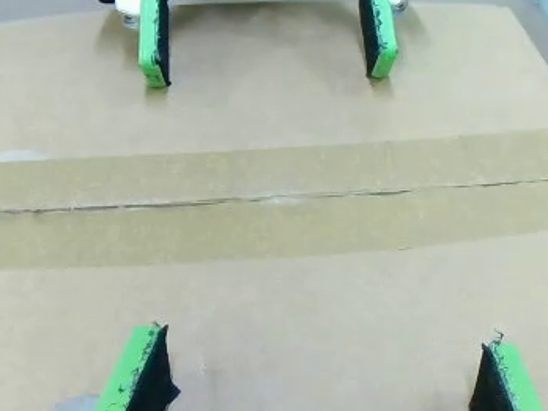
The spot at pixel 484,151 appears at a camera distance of 8 inches.
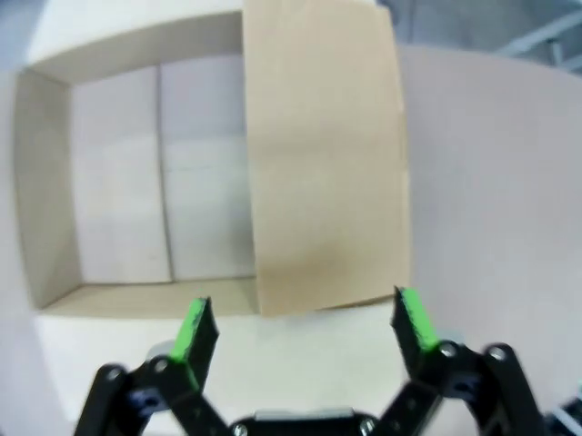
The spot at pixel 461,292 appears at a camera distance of 14 inches.
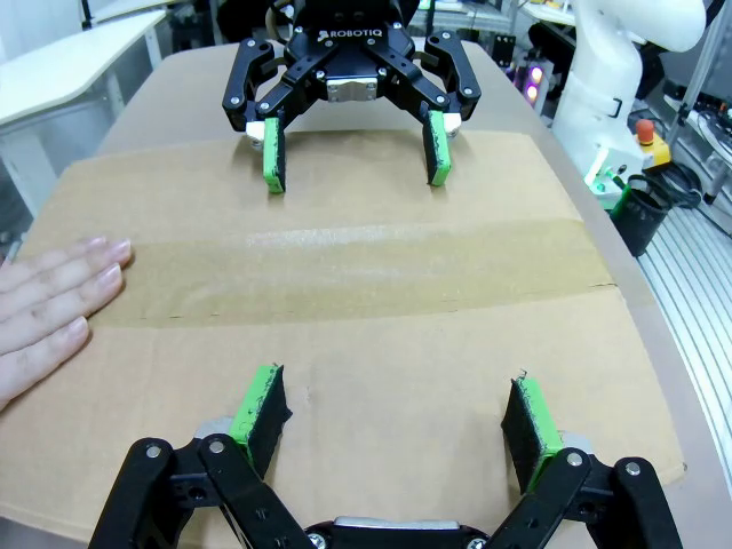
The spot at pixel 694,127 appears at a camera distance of 26 inches.
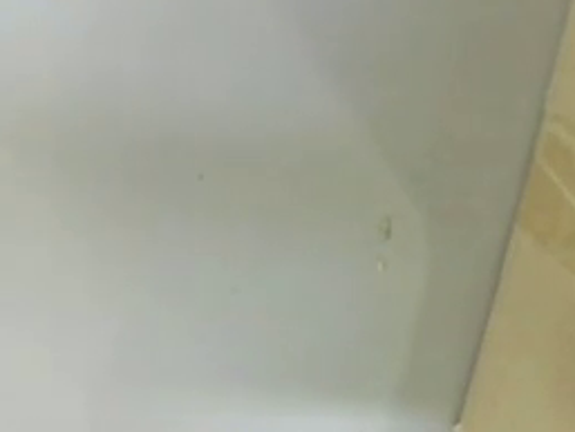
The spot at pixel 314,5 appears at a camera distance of 11 inches.
